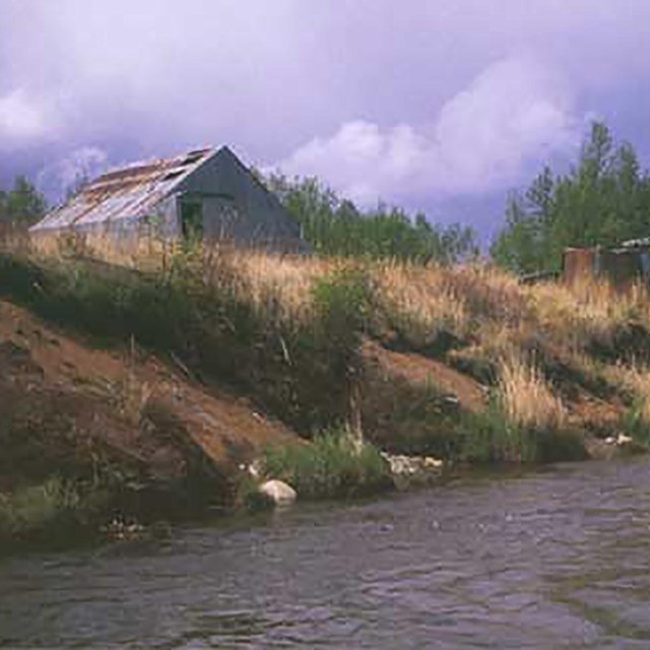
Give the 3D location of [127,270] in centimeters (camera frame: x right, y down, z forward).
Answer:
(-299, -82, 1833)

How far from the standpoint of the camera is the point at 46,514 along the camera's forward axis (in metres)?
11.4

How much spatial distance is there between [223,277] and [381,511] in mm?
7007

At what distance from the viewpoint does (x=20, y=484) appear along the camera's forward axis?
12016 millimetres

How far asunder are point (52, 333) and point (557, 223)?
162 ft

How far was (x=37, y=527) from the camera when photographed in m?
11.2

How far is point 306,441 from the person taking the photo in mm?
16422

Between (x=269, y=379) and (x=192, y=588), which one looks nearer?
(x=192, y=588)

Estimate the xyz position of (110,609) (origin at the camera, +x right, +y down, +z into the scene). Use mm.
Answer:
(-1482, 1965, 8352)

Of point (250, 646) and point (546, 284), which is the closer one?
point (250, 646)

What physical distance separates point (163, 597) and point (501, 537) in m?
3.62

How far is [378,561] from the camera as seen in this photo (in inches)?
394

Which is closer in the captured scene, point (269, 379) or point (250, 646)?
point (250, 646)

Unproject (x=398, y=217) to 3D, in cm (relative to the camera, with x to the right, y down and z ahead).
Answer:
(320, -466, 5262)

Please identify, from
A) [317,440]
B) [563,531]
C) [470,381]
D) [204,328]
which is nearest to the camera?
[563,531]

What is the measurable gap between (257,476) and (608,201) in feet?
168

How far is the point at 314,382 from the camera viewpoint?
18.5 m

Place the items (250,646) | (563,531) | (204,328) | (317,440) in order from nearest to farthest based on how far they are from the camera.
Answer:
(250,646), (563,531), (317,440), (204,328)

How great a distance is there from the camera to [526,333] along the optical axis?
79.5 ft

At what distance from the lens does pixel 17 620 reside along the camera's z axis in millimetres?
8086

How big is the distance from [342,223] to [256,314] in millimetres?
31104

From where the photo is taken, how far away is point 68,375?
48.5 ft

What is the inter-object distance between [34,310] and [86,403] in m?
3.70
